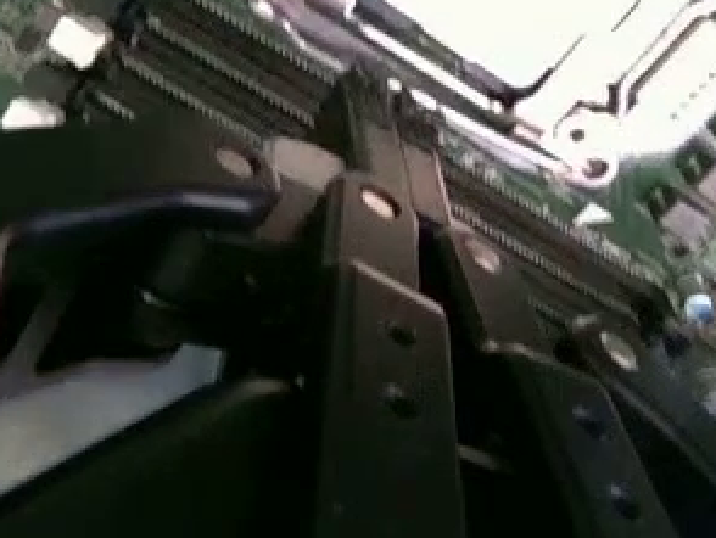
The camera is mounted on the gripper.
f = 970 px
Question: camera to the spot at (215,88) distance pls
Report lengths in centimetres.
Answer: approx. 19.4 centimeters

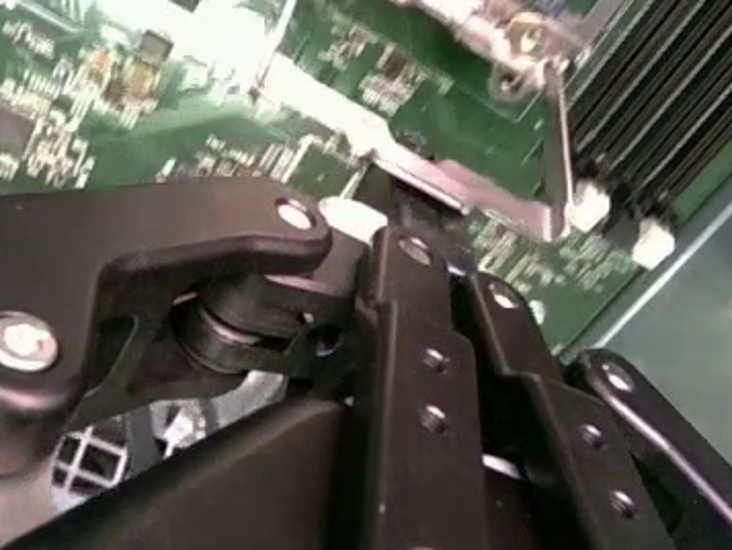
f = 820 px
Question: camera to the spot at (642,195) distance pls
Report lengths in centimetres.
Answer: approx. 19.9 centimeters

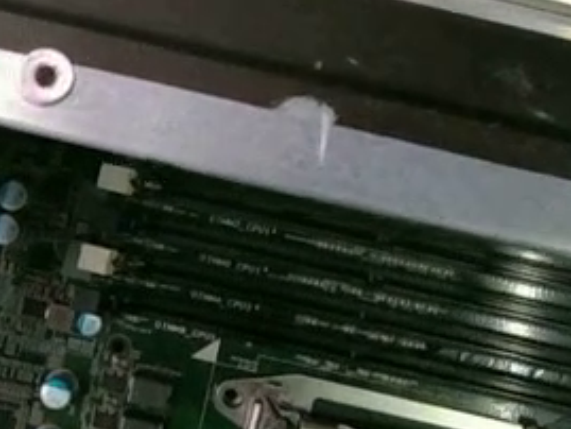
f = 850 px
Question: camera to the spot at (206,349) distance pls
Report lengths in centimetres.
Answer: approx. 22.3 centimeters

